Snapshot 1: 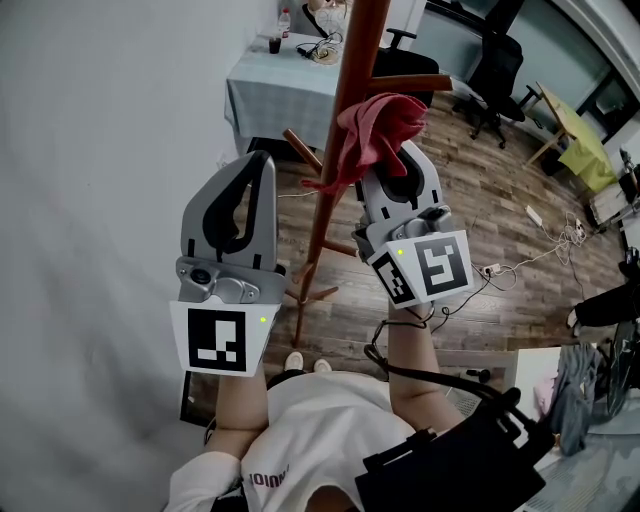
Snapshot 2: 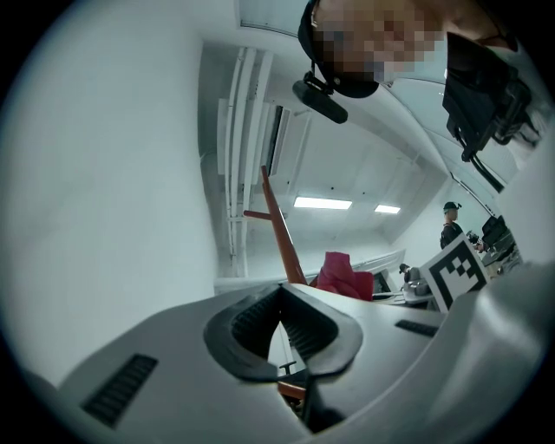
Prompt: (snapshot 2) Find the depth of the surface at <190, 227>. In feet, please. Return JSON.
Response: {"answer_ft": 3.2}

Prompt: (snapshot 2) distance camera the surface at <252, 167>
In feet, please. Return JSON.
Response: {"answer_ft": 4.5}

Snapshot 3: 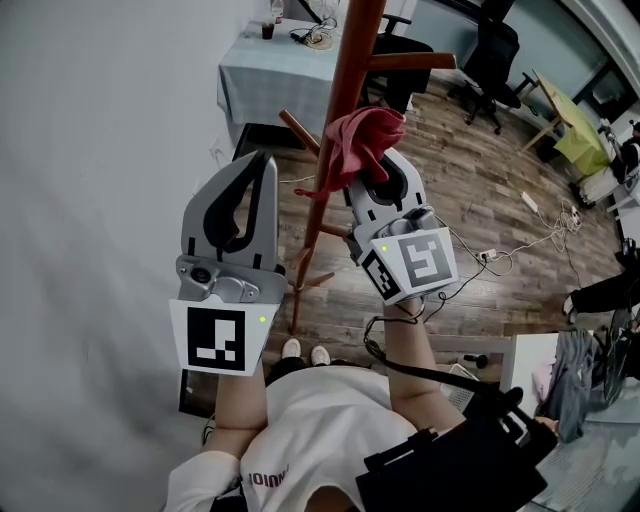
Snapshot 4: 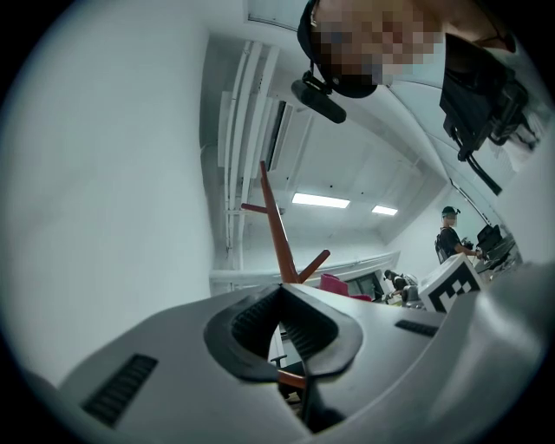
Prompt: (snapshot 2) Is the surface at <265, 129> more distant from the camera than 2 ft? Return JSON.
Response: {"answer": true}

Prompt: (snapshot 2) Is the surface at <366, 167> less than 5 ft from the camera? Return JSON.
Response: {"answer": false}

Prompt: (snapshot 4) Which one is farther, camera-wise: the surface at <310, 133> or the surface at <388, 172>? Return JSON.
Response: {"answer": "surface at <388, 172>"}

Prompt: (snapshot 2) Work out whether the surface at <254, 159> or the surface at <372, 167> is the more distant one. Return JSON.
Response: {"answer": "surface at <372, 167>"}

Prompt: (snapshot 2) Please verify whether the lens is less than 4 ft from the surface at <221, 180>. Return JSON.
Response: {"answer": false}

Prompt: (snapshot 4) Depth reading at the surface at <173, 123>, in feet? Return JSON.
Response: {"answer_ft": 1.7}

